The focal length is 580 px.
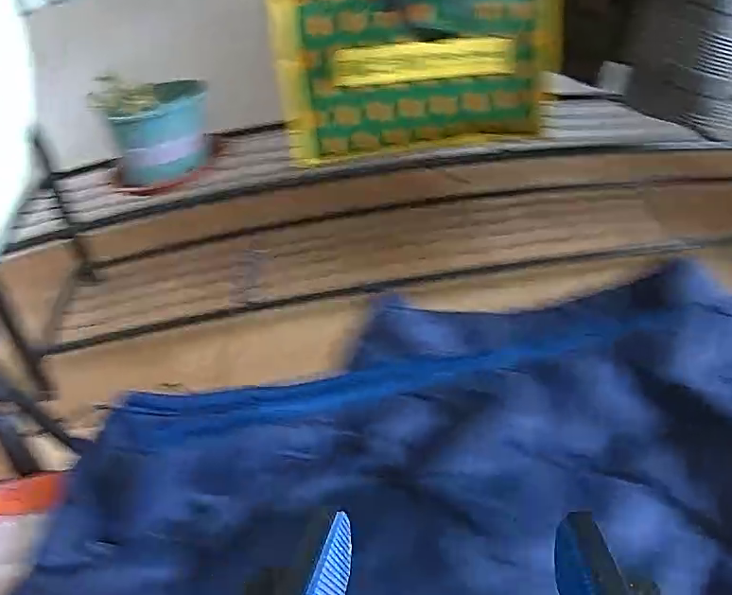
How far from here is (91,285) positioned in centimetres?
101.9

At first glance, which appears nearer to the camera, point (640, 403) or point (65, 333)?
point (640, 403)

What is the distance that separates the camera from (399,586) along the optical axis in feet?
0.671

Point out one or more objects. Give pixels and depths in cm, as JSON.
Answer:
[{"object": "navy jacket", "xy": [536, 499], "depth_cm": 22.3}]

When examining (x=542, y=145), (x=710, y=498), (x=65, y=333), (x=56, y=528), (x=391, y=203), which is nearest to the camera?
(x=710, y=498)

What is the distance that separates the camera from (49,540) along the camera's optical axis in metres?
0.232

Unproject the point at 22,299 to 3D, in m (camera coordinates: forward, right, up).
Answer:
(1.030, -0.699, 0.020)

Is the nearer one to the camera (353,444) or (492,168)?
(353,444)

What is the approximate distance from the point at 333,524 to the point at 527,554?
136 mm

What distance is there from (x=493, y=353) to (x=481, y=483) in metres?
0.070

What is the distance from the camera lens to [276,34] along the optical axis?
639 millimetres

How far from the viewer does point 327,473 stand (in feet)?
0.805

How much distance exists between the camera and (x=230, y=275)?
96.4cm

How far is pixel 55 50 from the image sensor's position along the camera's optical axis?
0.918 metres

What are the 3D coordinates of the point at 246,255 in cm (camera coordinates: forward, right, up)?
(100.1, -20.9, 7.5)

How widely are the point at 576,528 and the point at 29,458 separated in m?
0.351

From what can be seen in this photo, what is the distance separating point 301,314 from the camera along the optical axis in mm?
887

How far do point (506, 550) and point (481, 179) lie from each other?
983mm
